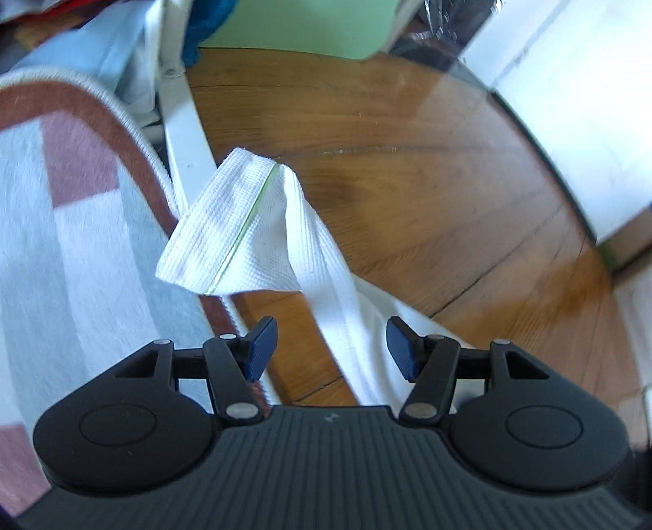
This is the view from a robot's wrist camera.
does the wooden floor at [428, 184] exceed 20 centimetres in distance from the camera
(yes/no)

yes

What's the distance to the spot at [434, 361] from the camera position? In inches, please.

Around 3.2 inches.

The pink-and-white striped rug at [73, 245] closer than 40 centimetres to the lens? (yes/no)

yes

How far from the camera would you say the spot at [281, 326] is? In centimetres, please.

About 20.3 centimetres from the camera.

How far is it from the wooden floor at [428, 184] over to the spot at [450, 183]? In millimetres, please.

I'd say 57 millimetres.

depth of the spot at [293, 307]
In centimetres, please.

21.4 centimetres or so.

